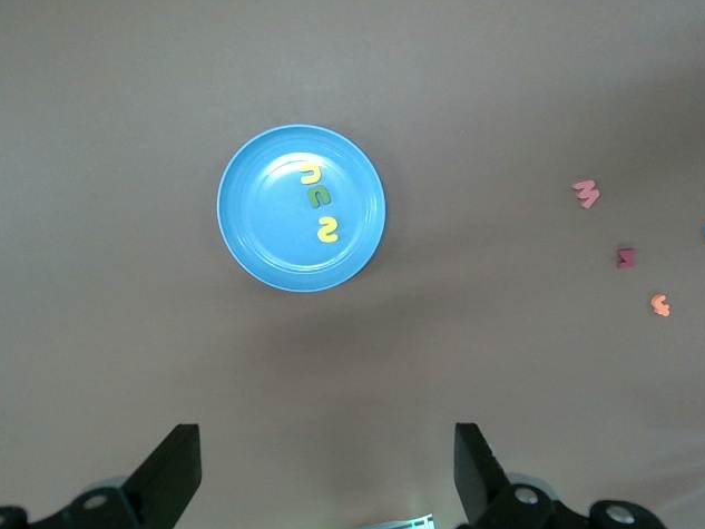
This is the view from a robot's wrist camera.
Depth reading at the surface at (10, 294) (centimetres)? It's 54.2 centimetres away.
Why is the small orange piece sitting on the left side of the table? It's on the right side.
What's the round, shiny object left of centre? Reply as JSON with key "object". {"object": "plate"}
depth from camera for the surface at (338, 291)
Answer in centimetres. Approximately 55.9 centimetres.
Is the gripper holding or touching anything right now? No, nothing between the fingers.
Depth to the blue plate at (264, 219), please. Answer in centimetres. Its depth is about 52.7 centimetres.
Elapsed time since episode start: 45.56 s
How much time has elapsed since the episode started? 45.56 s have elapsed since the episode started.
